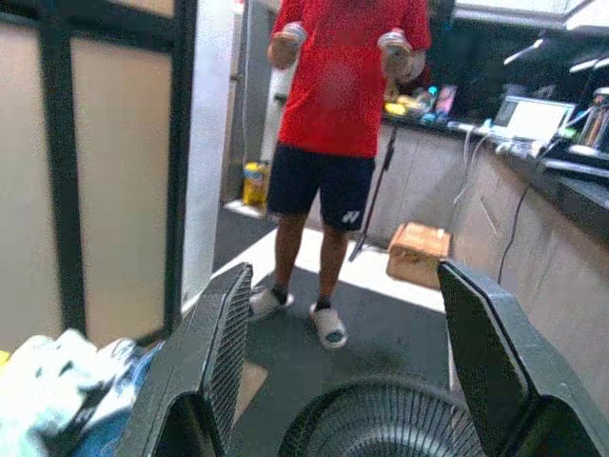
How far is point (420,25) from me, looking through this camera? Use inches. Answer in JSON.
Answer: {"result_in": 45.0}
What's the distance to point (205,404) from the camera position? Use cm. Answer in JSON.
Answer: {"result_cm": 6.9}
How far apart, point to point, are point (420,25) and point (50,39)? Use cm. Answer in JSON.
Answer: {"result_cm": 96.3}
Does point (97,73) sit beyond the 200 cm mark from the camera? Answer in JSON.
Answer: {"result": false}
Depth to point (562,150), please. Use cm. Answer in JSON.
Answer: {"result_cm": 95.8}
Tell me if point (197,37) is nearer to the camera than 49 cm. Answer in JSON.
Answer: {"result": false}
